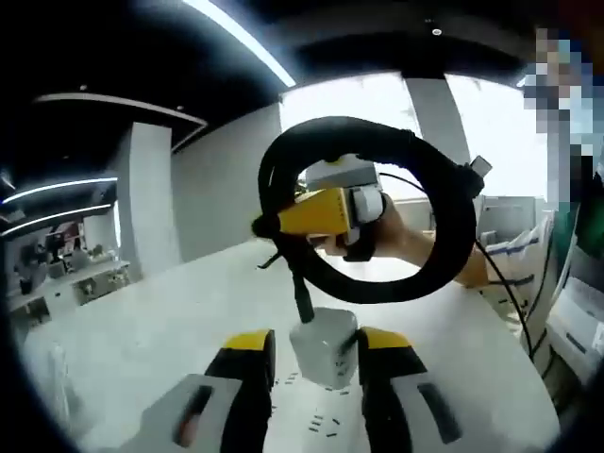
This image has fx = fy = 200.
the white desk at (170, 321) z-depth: 31.1 cm.
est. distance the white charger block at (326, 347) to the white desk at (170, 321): 39.0 cm.
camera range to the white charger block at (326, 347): 9.1 cm.
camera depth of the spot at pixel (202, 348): 23.4 cm.
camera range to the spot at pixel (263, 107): 228.6 cm.
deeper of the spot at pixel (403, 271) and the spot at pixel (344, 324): The spot at pixel (403, 271).
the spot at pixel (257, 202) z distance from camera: 253.3 cm.
